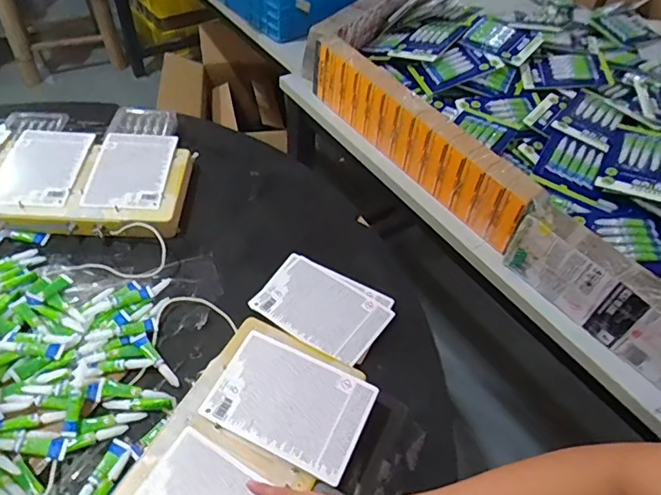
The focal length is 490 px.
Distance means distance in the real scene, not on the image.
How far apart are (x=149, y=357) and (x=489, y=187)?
1.702 feet

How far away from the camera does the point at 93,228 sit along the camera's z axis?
71.1cm

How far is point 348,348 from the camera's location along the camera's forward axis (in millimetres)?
628

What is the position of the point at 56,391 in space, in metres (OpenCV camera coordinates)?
(-0.310, 0.163, 0.558)

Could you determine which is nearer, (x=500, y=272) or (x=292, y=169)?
(x=500, y=272)

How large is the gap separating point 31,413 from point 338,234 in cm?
45.6

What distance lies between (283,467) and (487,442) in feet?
3.410

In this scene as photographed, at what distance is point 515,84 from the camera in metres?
1.020

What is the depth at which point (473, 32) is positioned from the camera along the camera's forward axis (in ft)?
3.509

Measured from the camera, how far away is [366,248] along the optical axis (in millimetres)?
773

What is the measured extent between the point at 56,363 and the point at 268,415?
0.854ft

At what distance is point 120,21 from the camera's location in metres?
2.250

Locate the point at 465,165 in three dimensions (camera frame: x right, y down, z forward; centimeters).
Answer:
(20.2, -12.3, 74.0)

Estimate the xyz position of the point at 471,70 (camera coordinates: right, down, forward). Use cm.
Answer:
(29.0, -36.4, 101.1)

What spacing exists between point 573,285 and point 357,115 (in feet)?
1.595

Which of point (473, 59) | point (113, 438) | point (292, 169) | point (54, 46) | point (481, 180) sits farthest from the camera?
point (54, 46)

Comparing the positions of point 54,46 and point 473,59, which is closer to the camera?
point 473,59

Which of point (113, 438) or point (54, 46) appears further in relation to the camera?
point (54, 46)

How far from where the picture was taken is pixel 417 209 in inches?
32.97

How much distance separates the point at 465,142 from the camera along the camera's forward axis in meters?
0.748

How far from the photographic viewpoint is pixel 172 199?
0.740 meters

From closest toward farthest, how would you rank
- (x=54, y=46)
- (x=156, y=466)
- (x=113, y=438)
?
(x=156, y=466) → (x=113, y=438) → (x=54, y=46)

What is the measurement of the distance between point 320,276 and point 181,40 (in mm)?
2205
